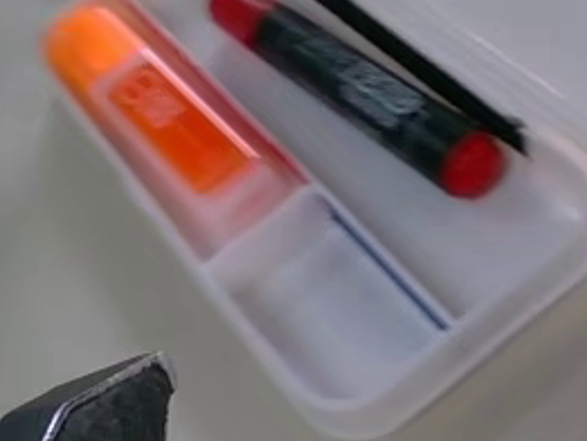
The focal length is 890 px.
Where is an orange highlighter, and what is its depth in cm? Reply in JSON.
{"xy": [192, 147], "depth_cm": 25.1}
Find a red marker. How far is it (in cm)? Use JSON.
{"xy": [430, 136], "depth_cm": 22.8}
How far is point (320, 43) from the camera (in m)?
0.26
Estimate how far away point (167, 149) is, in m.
0.26
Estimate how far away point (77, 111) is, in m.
0.28
